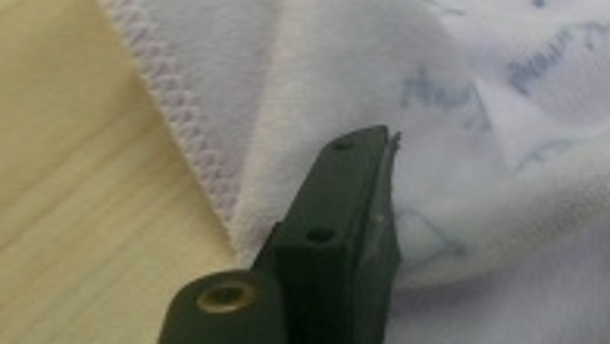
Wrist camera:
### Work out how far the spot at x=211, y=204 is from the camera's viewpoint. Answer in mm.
Close to 136 millimetres.

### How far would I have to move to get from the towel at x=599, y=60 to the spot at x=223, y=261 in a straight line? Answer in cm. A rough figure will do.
9 centimetres

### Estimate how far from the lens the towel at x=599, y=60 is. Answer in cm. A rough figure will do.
15 centimetres or so.

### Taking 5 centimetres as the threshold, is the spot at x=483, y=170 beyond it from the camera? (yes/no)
yes

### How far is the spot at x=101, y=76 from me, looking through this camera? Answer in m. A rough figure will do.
It's about 0.15 metres away.

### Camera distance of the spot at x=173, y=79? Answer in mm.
It's about 116 millimetres away.

